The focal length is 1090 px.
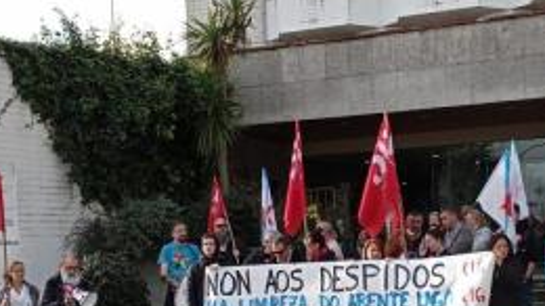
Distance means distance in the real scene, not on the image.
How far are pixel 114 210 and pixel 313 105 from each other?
3990mm

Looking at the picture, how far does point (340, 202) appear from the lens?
22630mm

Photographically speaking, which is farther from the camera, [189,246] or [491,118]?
[491,118]

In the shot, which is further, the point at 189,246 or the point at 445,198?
the point at 445,198

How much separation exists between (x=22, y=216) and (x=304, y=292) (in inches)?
252

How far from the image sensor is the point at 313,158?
22663mm

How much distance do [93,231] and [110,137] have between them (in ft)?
6.45

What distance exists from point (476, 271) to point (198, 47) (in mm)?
9913

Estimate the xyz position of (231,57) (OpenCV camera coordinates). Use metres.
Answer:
(-0.73, -1.71, 19.72)

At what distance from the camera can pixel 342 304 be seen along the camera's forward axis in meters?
11.6

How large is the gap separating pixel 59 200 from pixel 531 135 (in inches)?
369

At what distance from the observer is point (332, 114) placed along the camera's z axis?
61.6 feet

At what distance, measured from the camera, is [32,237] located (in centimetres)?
1687

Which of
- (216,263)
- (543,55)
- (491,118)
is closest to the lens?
(216,263)

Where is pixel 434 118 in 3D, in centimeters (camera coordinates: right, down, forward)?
(308, -65, 2059)

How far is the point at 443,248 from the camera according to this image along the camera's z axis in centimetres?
1362

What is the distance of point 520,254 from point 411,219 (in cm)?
206

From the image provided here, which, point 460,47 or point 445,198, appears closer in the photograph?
point 460,47

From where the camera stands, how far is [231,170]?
20608 mm

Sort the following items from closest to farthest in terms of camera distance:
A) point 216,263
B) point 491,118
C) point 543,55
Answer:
point 216,263 → point 543,55 → point 491,118

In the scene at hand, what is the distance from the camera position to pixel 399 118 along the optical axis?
2032cm

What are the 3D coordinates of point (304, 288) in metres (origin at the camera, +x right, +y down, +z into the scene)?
(0.36, 1.50, 11.97)

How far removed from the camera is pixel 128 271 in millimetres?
14658
